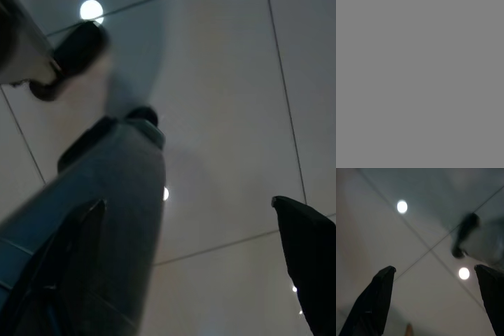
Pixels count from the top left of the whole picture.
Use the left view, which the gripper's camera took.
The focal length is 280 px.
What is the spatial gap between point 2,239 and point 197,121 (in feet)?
1.665

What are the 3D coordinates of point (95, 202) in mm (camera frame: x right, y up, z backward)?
(-26, -13, -103)

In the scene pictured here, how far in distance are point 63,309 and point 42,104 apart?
1.897 feet

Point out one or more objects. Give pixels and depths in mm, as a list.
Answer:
- grey limb [102, 210]: 107 mm

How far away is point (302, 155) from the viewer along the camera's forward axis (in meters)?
0.604

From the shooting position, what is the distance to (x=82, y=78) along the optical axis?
1.853 feet

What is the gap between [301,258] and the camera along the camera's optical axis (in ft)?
0.304

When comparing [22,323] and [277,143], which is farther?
[277,143]

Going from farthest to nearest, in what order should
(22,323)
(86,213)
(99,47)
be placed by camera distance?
(99,47) > (86,213) > (22,323)

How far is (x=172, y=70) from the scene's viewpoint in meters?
0.566

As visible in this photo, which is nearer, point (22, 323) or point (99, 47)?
point (22, 323)

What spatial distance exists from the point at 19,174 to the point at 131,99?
0.947 ft

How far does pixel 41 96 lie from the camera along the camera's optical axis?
0.565 meters

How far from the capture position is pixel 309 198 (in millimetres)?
622

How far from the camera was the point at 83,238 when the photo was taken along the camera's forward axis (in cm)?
8.6

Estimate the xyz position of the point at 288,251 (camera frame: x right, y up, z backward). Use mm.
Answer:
(44, -31, -104)

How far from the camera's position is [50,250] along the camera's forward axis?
0.077 meters

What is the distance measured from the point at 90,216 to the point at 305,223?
0.231 ft
